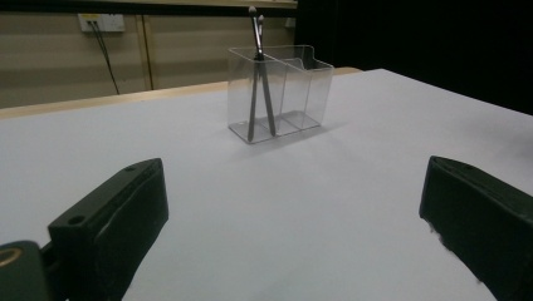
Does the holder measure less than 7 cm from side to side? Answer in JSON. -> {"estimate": false}
